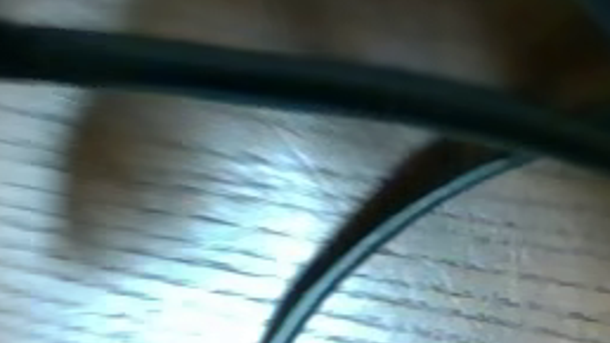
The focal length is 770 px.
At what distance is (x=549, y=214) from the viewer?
0.10 m

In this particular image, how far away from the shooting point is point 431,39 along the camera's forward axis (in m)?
0.10

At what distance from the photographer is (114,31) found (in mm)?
102

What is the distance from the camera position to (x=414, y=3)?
9.4 cm

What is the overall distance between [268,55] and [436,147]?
25mm

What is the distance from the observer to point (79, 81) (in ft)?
0.35

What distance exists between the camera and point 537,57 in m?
0.10

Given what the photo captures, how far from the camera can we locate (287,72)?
0.329ft

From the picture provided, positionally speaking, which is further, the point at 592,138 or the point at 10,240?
the point at 10,240

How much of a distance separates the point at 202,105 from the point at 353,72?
2.1 centimetres

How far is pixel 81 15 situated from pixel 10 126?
20 millimetres

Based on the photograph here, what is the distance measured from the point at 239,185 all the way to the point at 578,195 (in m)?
0.05

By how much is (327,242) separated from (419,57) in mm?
30

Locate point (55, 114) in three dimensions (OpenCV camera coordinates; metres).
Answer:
(-0.035, -0.008, 0.108)

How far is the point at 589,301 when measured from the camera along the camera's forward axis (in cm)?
10.7

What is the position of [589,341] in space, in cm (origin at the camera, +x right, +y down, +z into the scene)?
(4.0, 2.3, 11.0)

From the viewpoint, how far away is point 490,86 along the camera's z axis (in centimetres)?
9.7

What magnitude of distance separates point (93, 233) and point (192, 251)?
0.049ft

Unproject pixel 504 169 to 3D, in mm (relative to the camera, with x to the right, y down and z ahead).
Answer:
(26, 0, 101)
